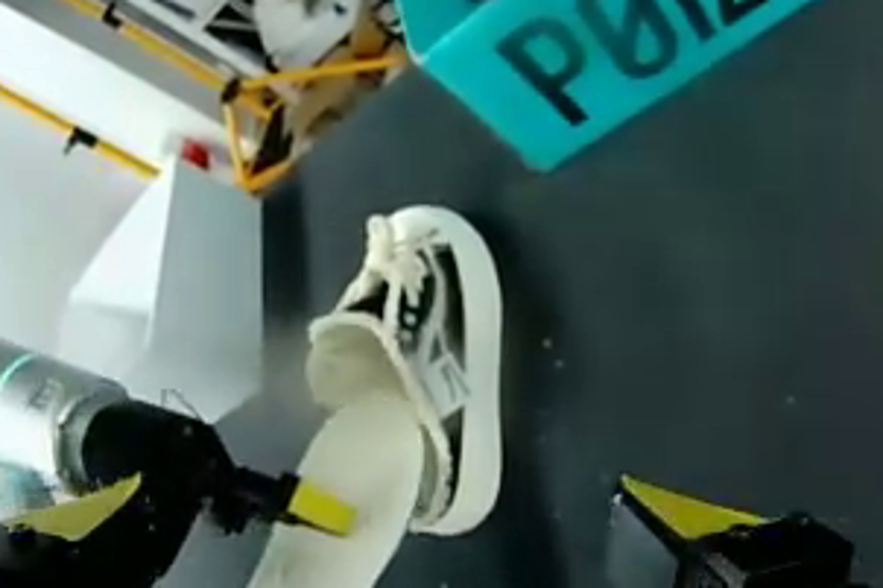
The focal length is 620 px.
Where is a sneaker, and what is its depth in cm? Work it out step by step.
Location: (413, 329)
Opposite edges: (308, 371), (498, 371)
Span in pixels = 498 − 308 = 190 px
True span ≈ 13.5 cm
Depth = focal length × true span / span in pixels = 620 × 13.5 / 190 = 44.1 cm
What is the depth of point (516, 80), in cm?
40.5
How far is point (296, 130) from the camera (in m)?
2.532
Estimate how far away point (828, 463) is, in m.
0.253
